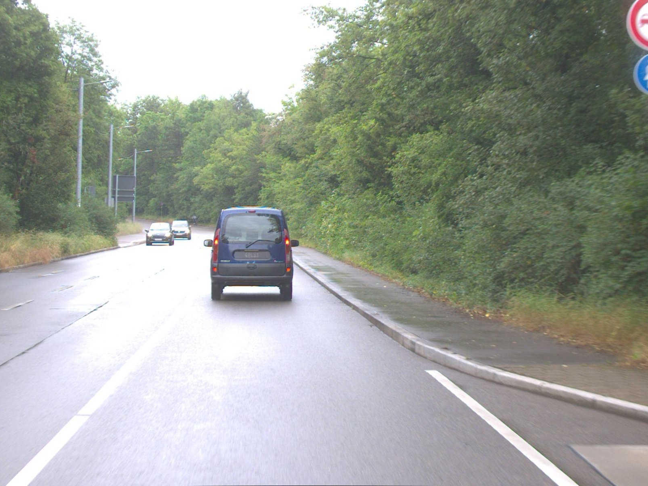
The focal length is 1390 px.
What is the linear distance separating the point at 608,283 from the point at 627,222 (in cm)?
100

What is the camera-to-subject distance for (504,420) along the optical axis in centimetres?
1093

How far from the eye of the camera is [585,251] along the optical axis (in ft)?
62.6

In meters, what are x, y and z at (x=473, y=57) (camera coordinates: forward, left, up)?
(26.17, -2.81, 3.47)

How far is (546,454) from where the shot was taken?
30.9ft

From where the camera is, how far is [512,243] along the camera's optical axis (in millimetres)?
23520

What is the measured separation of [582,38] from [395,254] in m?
20.8

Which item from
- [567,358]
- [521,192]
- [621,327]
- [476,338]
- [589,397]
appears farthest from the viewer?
[521,192]

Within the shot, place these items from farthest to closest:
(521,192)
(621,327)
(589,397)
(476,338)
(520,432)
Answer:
(521,192), (476,338), (621,327), (589,397), (520,432)

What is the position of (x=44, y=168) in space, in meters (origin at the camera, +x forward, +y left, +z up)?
(55.62, 11.22, 2.97)

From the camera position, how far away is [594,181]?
63.7 ft

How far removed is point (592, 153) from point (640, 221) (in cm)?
352

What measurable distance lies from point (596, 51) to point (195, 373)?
10.2 m

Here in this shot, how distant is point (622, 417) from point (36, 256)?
36.2m

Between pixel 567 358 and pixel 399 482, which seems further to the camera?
pixel 567 358

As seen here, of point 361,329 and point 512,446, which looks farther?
point 361,329

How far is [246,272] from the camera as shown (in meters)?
26.3

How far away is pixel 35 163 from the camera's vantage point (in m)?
51.9

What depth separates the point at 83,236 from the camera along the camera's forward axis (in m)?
61.0

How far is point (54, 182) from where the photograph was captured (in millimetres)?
55378

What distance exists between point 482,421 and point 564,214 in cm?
908

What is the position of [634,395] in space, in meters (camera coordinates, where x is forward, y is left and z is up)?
(11.66, -2.60, -1.27)
